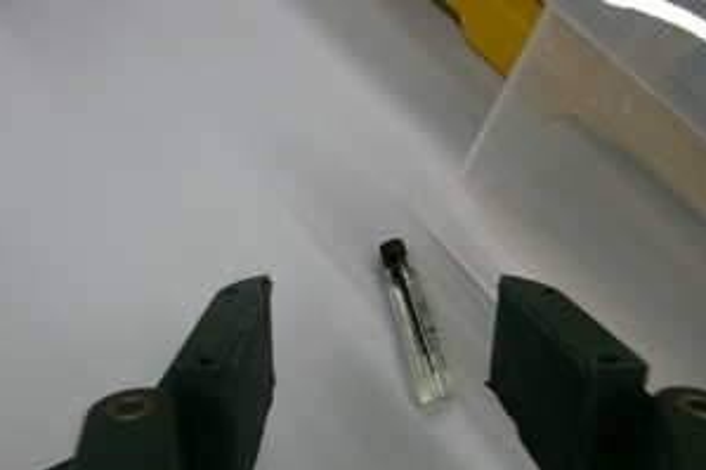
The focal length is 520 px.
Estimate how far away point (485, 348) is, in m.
0.158
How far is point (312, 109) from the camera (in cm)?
19.2
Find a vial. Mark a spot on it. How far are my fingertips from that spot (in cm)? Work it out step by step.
Where the fingertips would meet: at (382, 312), depth ≈ 11.2 cm
Vial: at (416, 324), depth ≈ 15.5 cm
Ahead = object depth - fingertip depth = 15.5 - 11.2 = 4.3 cm
Right of the fingertips ≈ 1.4 cm
Down from the fingertips ≈ 0.6 cm
Straight-line distance = √(ahead² + right² + down²) = √(4.3² + 1.4² + 0.6²) = 4.6 cm
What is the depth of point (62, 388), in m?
0.135
